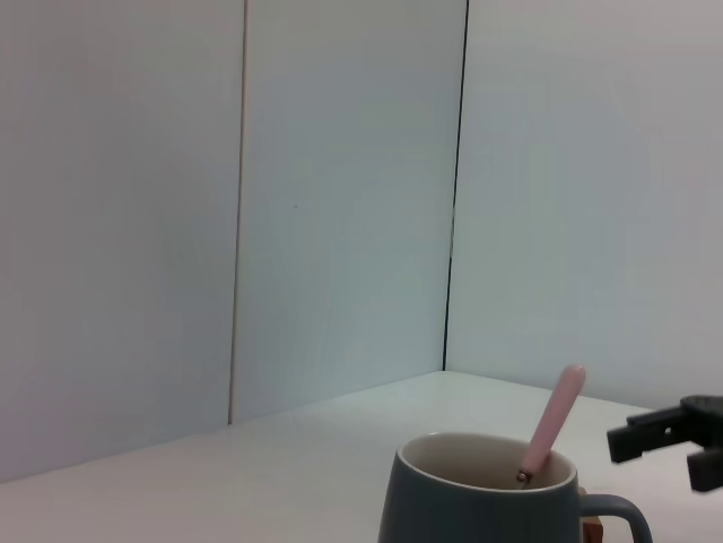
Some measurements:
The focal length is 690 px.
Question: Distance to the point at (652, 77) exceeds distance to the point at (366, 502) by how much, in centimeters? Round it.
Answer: 34cm

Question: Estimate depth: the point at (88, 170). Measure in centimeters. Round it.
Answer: 51cm

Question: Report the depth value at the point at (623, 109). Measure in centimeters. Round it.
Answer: 85cm

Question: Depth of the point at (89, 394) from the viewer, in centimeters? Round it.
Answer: 53cm

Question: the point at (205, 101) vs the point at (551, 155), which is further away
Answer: the point at (551, 155)

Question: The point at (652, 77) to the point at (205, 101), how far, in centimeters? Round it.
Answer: 55cm

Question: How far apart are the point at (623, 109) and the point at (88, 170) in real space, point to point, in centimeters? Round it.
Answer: 64cm

